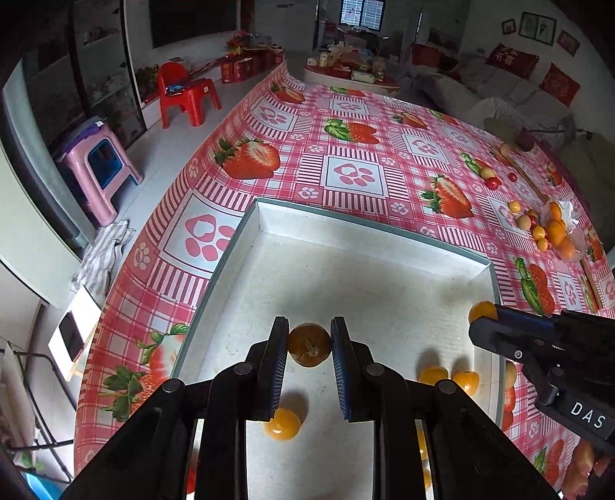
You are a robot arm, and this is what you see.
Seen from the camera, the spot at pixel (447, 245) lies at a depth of 168 mm.
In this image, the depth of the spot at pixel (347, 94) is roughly 435 mm.
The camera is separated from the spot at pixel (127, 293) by 121 mm.
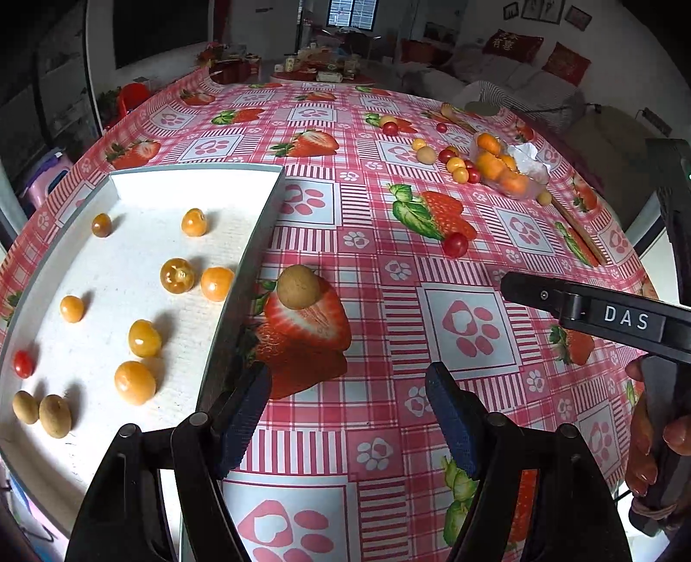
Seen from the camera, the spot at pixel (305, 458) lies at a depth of 117 mm.
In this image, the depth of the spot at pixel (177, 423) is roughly 110 mm.
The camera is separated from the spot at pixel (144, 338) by 114 mm.
